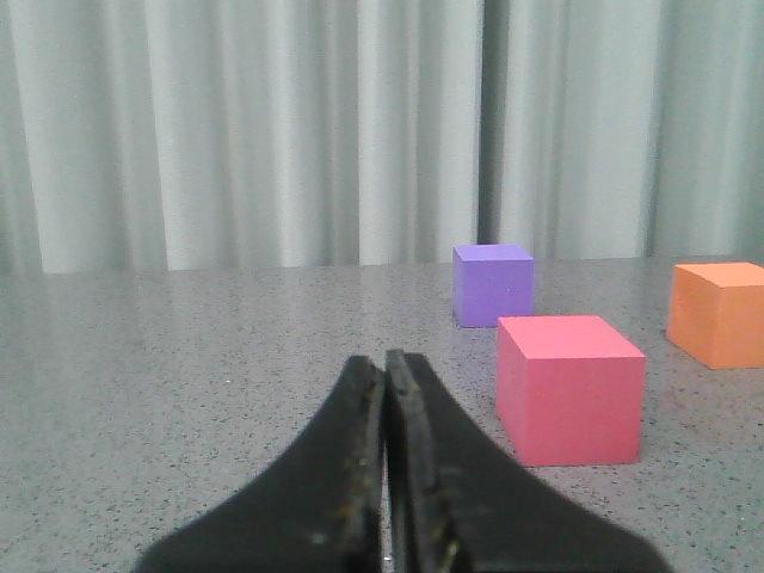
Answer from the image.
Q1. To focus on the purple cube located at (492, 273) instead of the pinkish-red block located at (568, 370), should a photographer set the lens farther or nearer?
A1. farther

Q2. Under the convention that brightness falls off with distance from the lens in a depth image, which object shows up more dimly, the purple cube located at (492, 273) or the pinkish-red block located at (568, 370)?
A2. the purple cube

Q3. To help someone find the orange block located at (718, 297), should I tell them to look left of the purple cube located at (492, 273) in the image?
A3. no

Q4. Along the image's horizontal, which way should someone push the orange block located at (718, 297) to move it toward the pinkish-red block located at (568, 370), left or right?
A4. left

